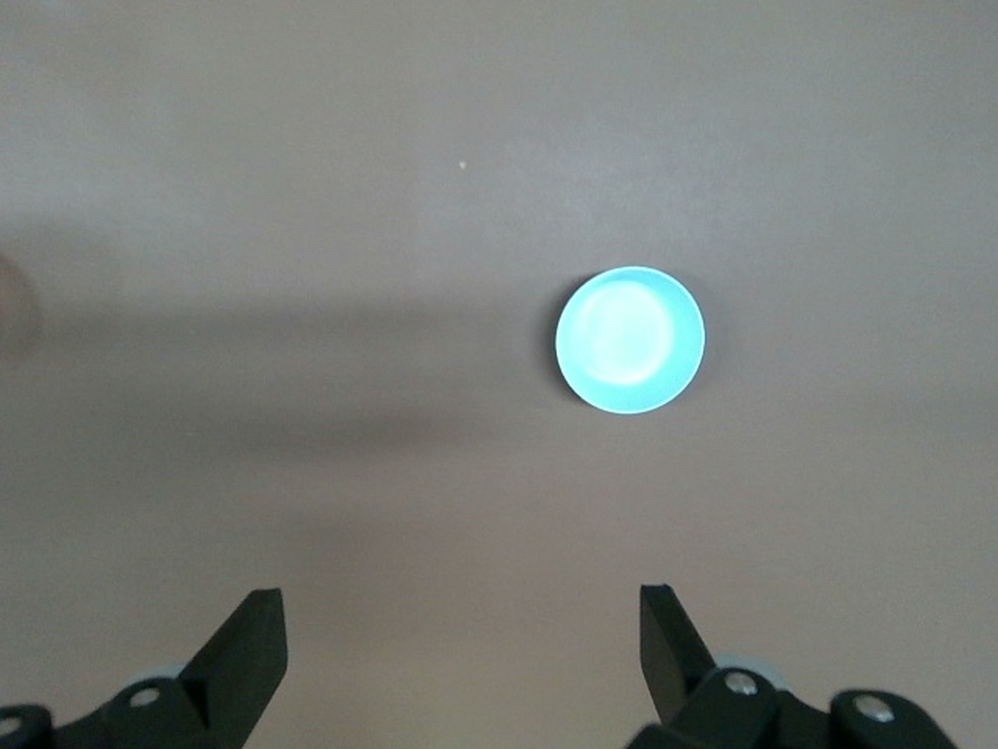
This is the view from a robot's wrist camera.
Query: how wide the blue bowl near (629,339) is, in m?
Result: 0.121m
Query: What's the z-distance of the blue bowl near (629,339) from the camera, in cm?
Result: Approximately 50.8cm.
